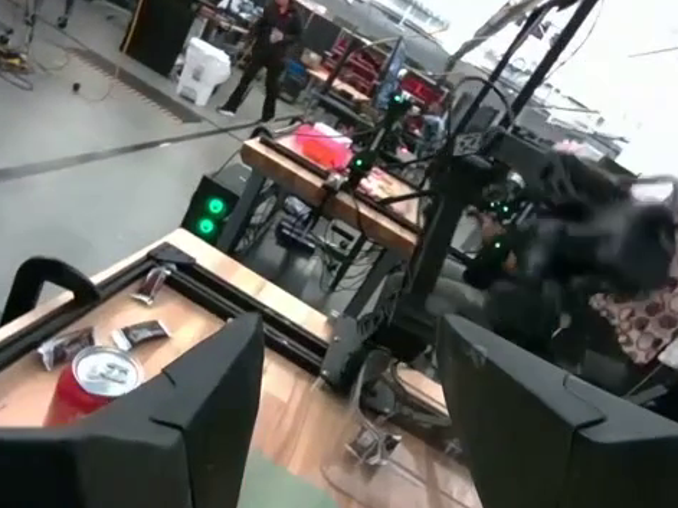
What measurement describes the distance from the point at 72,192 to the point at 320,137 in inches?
55.97

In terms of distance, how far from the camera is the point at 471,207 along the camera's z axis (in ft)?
2.283

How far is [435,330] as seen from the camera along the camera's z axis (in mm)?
663

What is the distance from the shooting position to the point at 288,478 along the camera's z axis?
1.465 ft

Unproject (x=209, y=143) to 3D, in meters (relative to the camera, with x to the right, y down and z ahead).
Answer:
(-1.244, -1.061, 4.399)

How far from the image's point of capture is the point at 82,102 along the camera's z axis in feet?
11.695

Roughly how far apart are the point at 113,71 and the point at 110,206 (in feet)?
9.173

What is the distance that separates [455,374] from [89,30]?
6.447 m

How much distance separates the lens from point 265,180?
5.926ft

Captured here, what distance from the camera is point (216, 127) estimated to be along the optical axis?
4.930 meters

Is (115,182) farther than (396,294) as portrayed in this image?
Yes

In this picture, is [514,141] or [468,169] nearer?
[514,141]

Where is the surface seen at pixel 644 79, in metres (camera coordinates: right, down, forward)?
(2.678, -1.533, 4.231)

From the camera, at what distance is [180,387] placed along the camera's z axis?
0.067 meters

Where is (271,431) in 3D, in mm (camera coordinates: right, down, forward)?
(-84, 219, 570)

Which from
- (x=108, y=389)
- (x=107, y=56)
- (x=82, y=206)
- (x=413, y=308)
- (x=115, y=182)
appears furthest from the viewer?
(x=107, y=56)

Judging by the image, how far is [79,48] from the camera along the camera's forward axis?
15.418ft

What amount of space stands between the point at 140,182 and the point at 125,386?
2925 mm

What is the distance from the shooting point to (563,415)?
0.209ft

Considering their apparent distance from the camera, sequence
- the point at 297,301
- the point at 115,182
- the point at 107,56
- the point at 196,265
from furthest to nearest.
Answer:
1. the point at 107,56
2. the point at 115,182
3. the point at 297,301
4. the point at 196,265

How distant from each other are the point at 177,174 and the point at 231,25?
9.078 ft

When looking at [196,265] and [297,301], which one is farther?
[297,301]

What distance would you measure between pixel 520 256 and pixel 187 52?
17.488 feet
